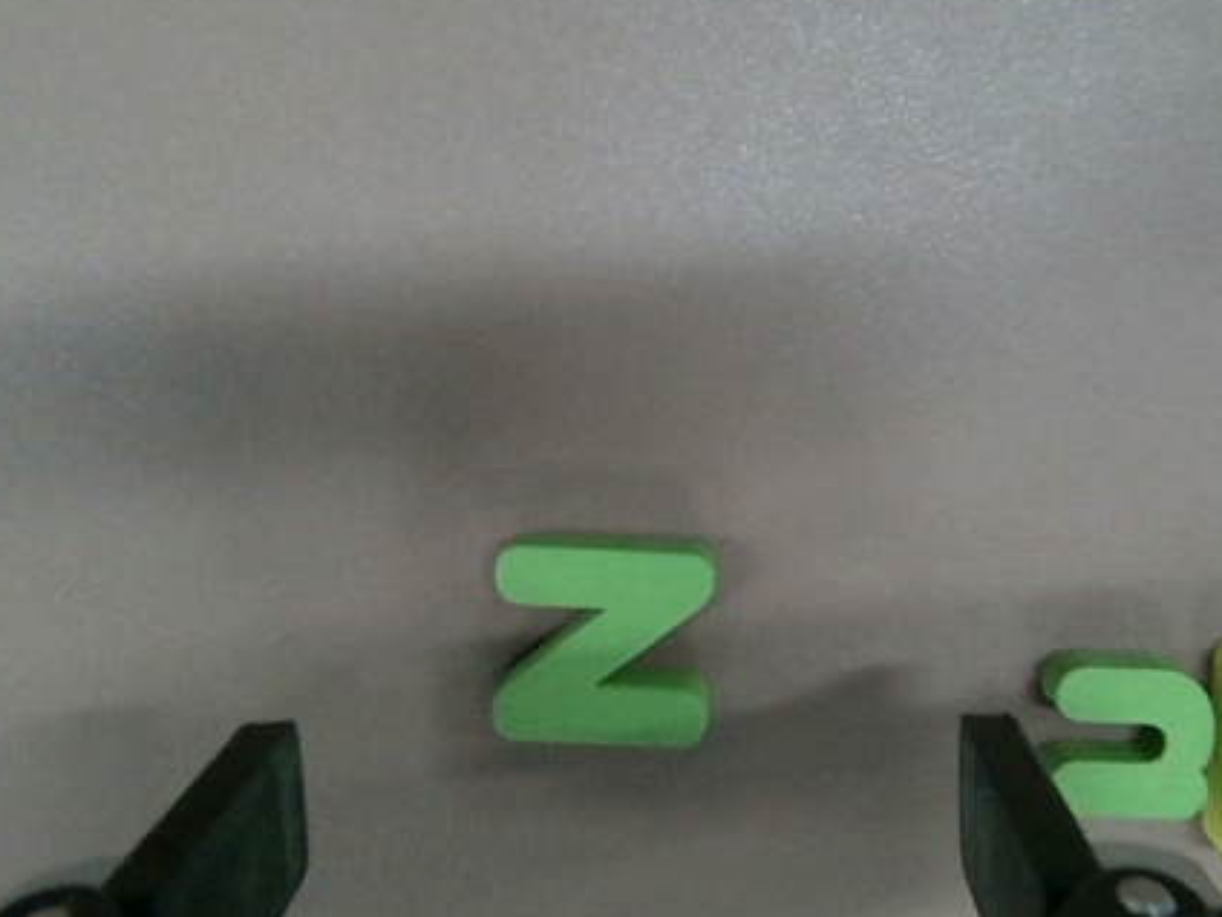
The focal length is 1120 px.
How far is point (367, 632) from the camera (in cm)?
16.7
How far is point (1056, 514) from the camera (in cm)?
16.9
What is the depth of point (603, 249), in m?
0.16
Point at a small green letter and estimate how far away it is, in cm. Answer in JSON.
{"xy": [1151, 780], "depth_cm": 16.5}
